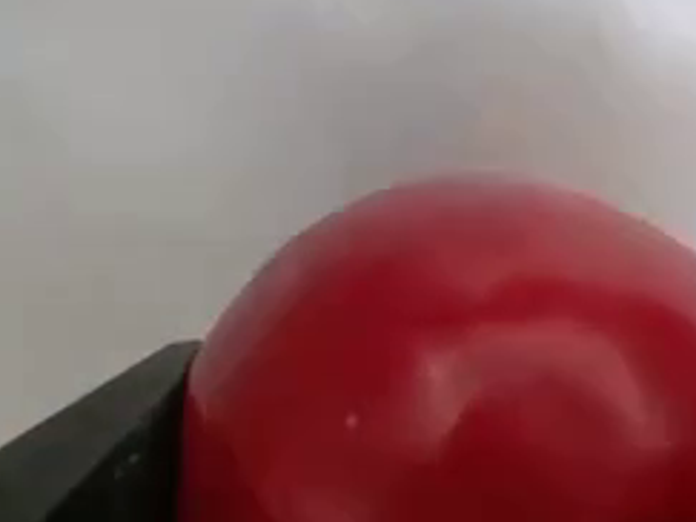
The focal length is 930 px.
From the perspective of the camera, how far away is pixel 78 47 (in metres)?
0.188

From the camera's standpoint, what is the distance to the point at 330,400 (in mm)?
83

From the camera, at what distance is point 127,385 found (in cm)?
9.5

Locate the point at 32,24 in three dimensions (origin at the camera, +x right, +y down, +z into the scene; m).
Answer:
(-0.062, -0.047, 0.187)

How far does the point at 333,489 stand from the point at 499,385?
1.7 cm

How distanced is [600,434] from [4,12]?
154mm

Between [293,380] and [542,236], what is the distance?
0.027 m

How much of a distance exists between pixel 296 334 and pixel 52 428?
0.023 m

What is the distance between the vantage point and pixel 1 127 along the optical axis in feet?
0.627

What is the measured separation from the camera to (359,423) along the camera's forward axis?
0.081 m

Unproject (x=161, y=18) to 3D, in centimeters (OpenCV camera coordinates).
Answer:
(-3.6, -4.7, 18.3)

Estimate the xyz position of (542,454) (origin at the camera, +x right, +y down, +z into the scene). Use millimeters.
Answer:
(16, 16, 78)

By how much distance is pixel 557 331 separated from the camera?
0.081 m

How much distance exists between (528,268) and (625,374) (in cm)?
1.3

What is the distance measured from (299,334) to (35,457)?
0.025 m

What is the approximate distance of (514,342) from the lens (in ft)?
0.264

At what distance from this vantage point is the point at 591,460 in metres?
0.078

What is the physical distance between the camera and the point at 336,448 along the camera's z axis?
81 millimetres
